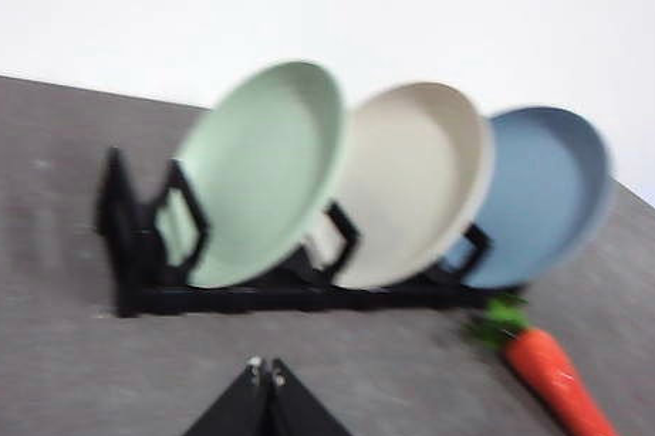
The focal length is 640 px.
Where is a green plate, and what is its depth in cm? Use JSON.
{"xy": [263, 168], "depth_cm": 53.7}
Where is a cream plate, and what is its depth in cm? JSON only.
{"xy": [415, 179], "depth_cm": 56.2}
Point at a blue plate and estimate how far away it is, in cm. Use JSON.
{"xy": [543, 193], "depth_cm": 62.3}
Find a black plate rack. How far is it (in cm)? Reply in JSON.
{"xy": [228, 293], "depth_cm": 50.5}
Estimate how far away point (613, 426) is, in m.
0.53
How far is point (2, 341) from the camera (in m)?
0.42
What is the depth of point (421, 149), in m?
0.57
